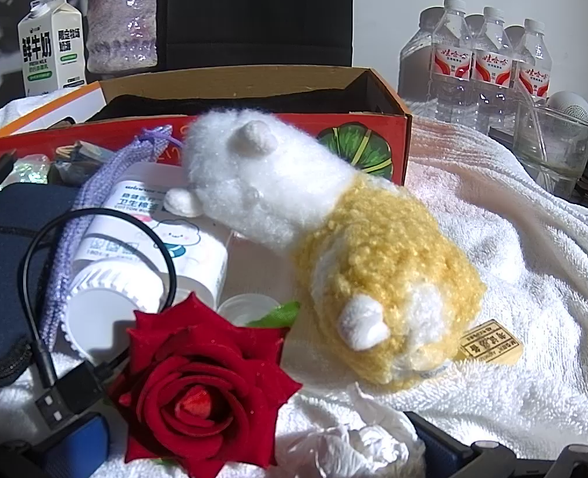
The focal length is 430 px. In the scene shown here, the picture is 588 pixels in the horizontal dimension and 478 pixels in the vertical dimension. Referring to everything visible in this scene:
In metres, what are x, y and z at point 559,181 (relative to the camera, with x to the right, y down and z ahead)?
(0.252, -0.066, 0.356)

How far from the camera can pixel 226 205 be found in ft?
0.53

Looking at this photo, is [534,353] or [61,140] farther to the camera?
[61,140]

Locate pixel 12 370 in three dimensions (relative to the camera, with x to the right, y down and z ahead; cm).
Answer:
(-9.3, 4.0, 11.6)

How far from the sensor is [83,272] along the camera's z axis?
5.15 inches

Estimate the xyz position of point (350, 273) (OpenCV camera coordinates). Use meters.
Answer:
(0.016, 0.010, 0.126)

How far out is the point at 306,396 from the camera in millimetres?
131

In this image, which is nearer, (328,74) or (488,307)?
(488,307)

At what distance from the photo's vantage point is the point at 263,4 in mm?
512

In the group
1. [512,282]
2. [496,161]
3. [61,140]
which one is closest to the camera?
[512,282]

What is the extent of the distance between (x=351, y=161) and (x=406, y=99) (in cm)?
42.4

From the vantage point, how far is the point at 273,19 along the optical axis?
0.52 meters

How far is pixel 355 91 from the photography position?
45.6 centimetres

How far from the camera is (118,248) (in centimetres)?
14.6

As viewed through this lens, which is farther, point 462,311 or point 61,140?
point 61,140

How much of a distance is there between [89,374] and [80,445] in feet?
0.11

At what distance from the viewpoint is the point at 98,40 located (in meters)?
0.54

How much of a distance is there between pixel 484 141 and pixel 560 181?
0.09 metres

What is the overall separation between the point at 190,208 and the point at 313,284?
0.06 metres

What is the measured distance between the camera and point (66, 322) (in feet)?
0.42

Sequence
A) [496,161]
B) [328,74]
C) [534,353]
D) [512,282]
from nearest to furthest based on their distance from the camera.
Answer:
[534,353]
[512,282]
[496,161]
[328,74]

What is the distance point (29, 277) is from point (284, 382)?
4.11 inches

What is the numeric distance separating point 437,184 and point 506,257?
104mm
